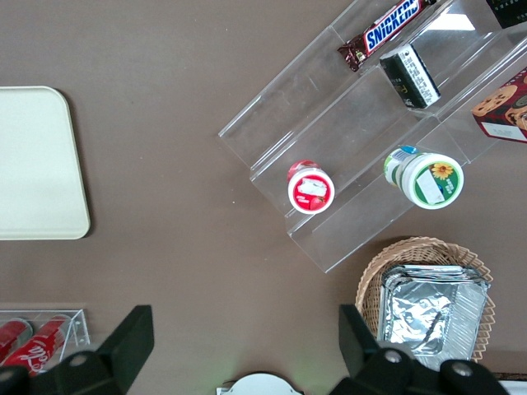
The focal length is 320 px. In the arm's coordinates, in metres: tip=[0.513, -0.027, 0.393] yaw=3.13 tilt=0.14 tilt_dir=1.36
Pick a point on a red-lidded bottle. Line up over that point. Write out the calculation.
Red-lidded bottle: at (311, 187)
Where the gripper would land: (268, 167)
Error right in the image ≈ 0.055 m
Error up in the image ≈ 0.005 m, ignoring height (the point only appears below the landing spot because of the viewpoint)
Image right, in the arm's axes = (cos(yaw), sin(yaw)) = (cos(3.13), sin(3.13)) = (-1.000, 0.012)
Image up, in the arm's axes = (-sin(yaw), cos(yaw)) = (-0.012, -1.000)
Move = error right * image right + error up * image up = 0.055 * (-1.000, 0.012) + 0.005 * (-0.012, -1.000) = (-0.055, -0.004) m
Target = tip + move = (0.513, -0.027) + (-0.055, -0.004) = (0.458, -0.031) m
Length of the move = sqrt((-0.055)^2 + (-0.004)^2) = 0.055 m
Lined up already (within 0.02 m)? 0.055 >= 0.02, so no
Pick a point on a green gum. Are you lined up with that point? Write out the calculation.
Green gum: at (426, 178)
Where the gripper would land: (268, 167)
Error right in the image ≈ 0.160 m
Error up in the image ≈ 0.026 m, ignoring height (the point only appears below the landing spot because of the viewpoint)
Image right, in the arm's axes = (cos(yaw), sin(yaw)) = (cos(3.13), sin(3.13)) = (-1.000, 0.012)
Image up, in the arm's axes = (-sin(yaw), cos(yaw)) = (-0.012, -1.000)
Move = error right * image right + error up * image up = 0.160 * (-1.000, 0.012) + 0.026 * (-0.012, -1.000) = (-0.160, -0.024) m
Target = tip + move = (0.513, -0.027) + (-0.160, -0.024) = (0.353, -0.051) m
Length of the move = sqrt((-0.160)^2 + (-0.024)^2) = 0.162 m
Lined up (within 0.02 m)? 0.162 >= 0.02, so no
